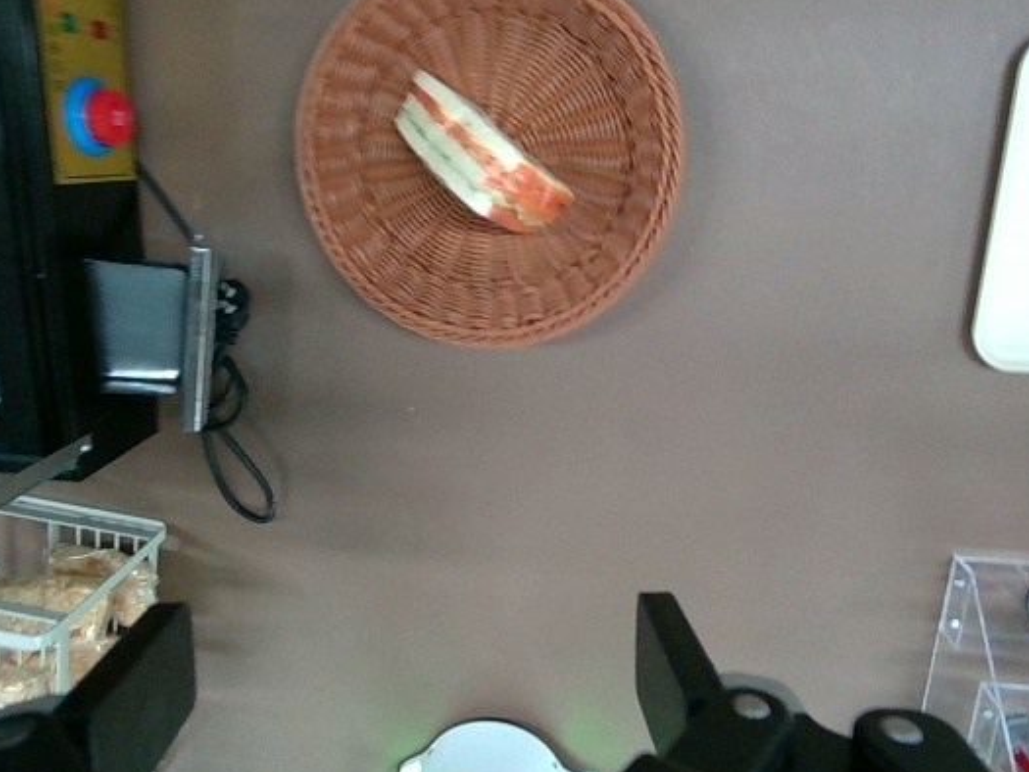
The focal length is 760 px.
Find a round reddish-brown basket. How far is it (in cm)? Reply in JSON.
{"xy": [516, 26], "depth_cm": 58.3}
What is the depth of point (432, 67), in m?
0.598
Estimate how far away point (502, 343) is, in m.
0.603
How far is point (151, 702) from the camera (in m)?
0.125
